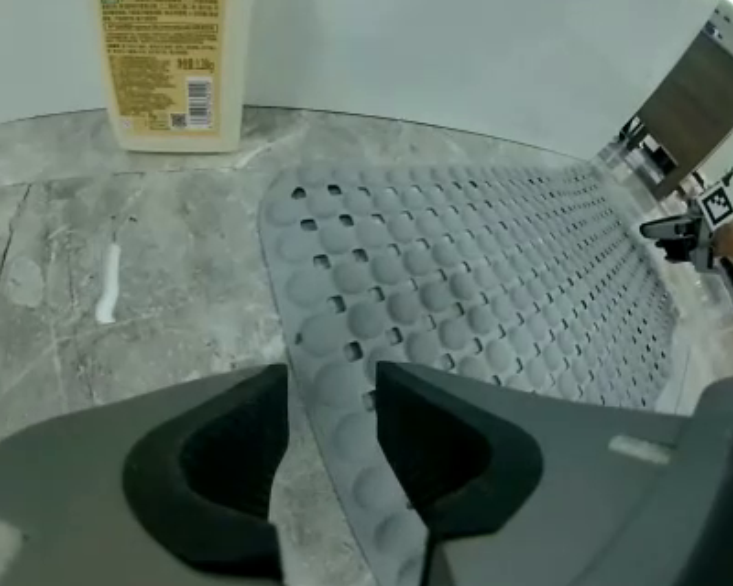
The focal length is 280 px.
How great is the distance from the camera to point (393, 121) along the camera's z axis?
0.260 m

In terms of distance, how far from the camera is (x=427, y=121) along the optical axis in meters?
0.277

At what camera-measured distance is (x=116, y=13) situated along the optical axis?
5.6 cm

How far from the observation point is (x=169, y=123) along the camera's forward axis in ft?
0.411

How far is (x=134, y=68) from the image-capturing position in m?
0.085

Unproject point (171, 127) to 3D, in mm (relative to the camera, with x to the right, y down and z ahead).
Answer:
(-124, -101, 128)

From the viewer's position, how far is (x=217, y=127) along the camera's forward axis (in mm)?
146

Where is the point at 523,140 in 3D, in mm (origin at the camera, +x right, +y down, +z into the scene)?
(253, -226, 364)

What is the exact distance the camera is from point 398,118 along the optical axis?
25.9cm

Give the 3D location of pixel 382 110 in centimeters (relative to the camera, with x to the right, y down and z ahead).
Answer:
(2.0, -18.5, 24.4)

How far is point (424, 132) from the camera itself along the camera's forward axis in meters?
0.274

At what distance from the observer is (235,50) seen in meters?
0.103
